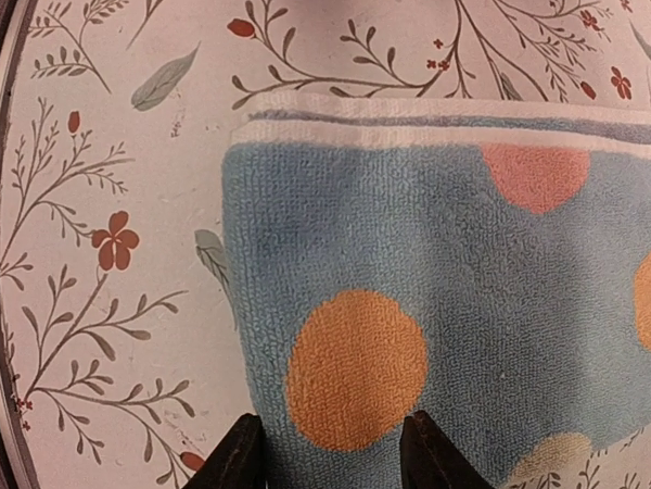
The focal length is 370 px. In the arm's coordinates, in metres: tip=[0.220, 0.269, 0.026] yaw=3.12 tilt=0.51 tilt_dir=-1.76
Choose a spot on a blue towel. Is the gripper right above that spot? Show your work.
Blue towel: at (460, 261)
Going straight down, the gripper lands at: (333, 429)
Error right in the picture ≈ 0.039 m
Error up in the picture ≈ 0.046 m
Picture right, in the arm's axes = (cos(yaw), sin(yaw)) = (cos(3.12), sin(3.12)) = (-1.000, 0.022)
Picture up, in the arm's axes = (-sin(yaw), cos(yaw)) = (-0.022, -1.000)
Move = error right * picture right + error up * picture up = 0.039 * (-1.000, 0.022) + 0.046 * (-0.022, -1.000) = (-0.040, -0.045) m
Target = tip + move = (0.220, 0.269) + (-0.040, -0.045) = (0.180, 0.224) m
Distance to move = sqrt((-0.040)^2 + (-0.045)^2) = 0.060 m
Lined up (within 0.02 m)? 0.060 >= 0.02, so no
